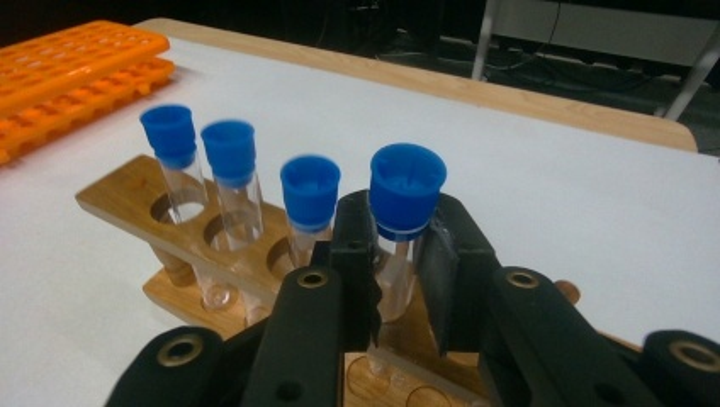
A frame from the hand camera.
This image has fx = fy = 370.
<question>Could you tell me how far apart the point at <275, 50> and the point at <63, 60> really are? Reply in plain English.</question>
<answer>The distance from the point at <275, 50> to the point at <63, 60> is 256 millimeters.</answer>
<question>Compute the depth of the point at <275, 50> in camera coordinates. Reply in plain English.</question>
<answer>The scene depth at the point at <275, 50> is 531 millimeters.</answer>
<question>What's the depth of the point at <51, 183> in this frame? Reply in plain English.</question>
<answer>In camera coordinates, the point at <51, 183> has a depth of 294 millimeters.</answer>
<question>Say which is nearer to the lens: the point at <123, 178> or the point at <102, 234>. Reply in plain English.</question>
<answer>Of the point at <123, 178> and the point at <102, 234>, the lower depth value goes to the point at <123, 178>.</answer>
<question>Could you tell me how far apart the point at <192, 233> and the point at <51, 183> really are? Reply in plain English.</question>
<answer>The straight-line distance between the point at <192, 233> and the point at <51, 183> is 242 millimeters.</answer>
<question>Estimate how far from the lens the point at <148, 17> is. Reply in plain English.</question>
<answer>The scene depth at the point at <148, 17> is 1355 millimeters.</answer>
